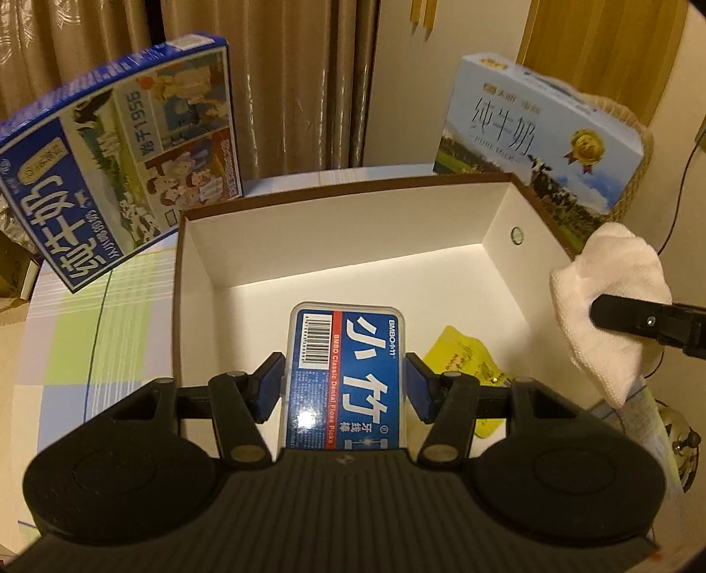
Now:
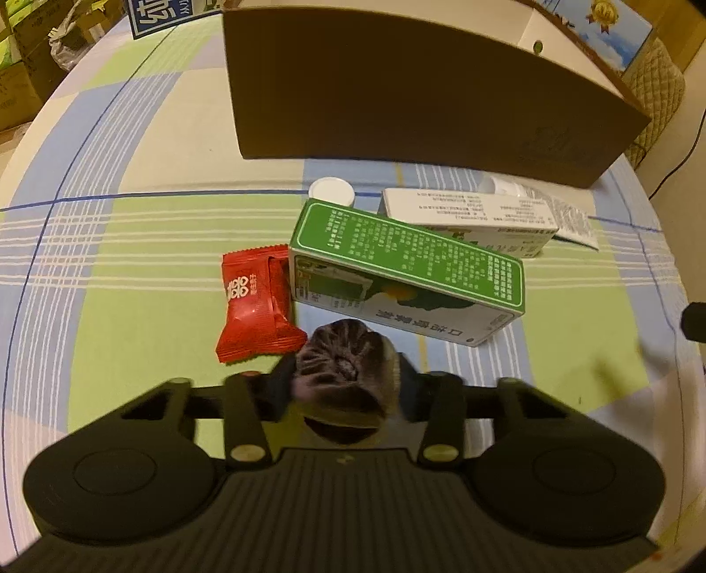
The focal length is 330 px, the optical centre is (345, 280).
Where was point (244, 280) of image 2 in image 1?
out of view
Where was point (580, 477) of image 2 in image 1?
on the gripper
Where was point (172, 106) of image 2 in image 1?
hidden
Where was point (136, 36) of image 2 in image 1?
[73, 290]
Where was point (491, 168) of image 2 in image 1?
hidden
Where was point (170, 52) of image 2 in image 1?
[116, 336]
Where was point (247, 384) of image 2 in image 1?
on the gripper
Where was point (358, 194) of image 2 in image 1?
hidden
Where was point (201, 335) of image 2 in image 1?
out of view
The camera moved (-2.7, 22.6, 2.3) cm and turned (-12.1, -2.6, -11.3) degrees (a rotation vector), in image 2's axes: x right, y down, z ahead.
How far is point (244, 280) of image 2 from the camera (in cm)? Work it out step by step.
In image 1: out of view, so can't triangulate
Estimated depth ~ 16.9 cm
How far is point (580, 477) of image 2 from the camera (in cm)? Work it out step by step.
In image 1: it moves with the camera, so can't triangulate
Estimated depth ~ 4.3 cm
